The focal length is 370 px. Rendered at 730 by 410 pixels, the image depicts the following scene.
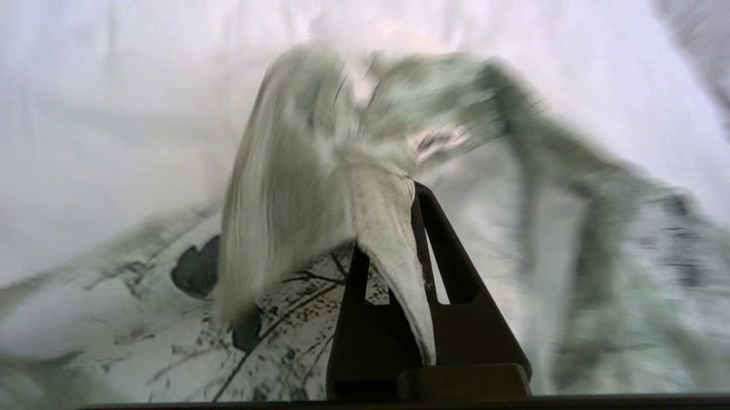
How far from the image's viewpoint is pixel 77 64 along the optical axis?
19.4 cm

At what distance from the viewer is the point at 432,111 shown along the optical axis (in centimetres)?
23.1

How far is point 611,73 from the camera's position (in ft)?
1.310

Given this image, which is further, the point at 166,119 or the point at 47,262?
the point at 166,119

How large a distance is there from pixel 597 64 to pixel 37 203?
0.488 m

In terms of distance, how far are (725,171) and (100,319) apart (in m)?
0.596

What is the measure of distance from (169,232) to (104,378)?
66 mm

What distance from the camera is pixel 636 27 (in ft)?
1.517

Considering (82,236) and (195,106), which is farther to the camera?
(195,106)

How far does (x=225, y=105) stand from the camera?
0.711 ft

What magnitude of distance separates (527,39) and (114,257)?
0.389 metres

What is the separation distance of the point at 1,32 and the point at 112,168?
0.302 feet

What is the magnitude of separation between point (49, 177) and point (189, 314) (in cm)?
9.3

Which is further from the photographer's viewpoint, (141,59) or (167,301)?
(141,59)

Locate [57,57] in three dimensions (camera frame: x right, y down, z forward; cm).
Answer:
(-16.3, -8.0, 19.2)

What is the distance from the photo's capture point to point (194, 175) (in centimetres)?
19.5

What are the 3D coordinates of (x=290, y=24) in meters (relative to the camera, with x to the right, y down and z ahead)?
(-0.054, -0.133, 0.261)

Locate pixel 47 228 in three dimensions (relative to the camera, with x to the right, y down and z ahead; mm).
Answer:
(-142, 9, 163)

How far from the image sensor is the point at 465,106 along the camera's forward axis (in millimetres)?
246

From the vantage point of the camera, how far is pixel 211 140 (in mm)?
205

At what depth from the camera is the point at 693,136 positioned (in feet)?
1.373
